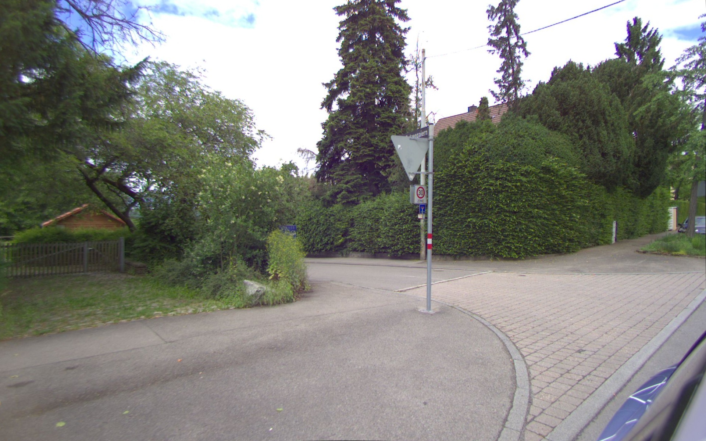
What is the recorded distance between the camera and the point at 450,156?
51.5ft

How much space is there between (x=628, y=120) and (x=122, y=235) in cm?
2437

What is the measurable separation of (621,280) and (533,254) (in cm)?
517

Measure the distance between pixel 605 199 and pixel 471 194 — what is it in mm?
6799

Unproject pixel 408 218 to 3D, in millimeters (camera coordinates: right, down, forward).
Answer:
(2857, 112, 17347)

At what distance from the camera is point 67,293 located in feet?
28.7

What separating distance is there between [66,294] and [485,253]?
13944mm

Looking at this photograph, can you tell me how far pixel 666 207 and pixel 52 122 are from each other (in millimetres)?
33911

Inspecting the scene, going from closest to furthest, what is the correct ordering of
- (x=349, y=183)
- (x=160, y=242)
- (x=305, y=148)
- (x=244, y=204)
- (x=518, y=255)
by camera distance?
1. (x=244, y=204)
2. (x=160, y=242)
3. (x=518, y=255)
4. (x=349, y=183)
5. (x=305, y=148)

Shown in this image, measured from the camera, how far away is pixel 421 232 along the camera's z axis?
16.9 metres

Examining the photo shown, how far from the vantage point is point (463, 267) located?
44.5ft

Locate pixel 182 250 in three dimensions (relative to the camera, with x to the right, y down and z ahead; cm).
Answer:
(-416, 82, 918)

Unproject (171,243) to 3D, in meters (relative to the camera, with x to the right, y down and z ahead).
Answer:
(-6.89, 1.01, 14.20)

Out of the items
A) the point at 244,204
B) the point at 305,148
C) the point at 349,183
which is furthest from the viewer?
the point at 305,148

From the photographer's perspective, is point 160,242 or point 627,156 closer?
point 160,242

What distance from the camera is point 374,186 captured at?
2269 centimetres

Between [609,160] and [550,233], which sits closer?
[550,233]

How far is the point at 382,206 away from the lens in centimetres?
1926

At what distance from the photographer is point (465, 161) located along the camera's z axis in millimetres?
15089

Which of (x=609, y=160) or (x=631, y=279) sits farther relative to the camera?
(x=609, y=160)

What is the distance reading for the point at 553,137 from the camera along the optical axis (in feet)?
48.5

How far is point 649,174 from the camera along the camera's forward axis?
20.7m

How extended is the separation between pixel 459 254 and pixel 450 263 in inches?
41.1
